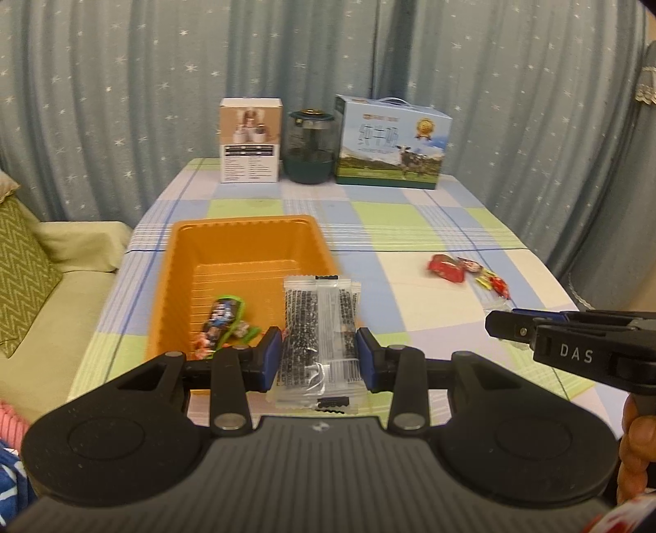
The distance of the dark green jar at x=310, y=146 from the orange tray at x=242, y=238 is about 32.5cm.
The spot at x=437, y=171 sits 74.1cm from the camera.
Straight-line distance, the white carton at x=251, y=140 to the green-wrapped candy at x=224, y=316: 44.1cm.
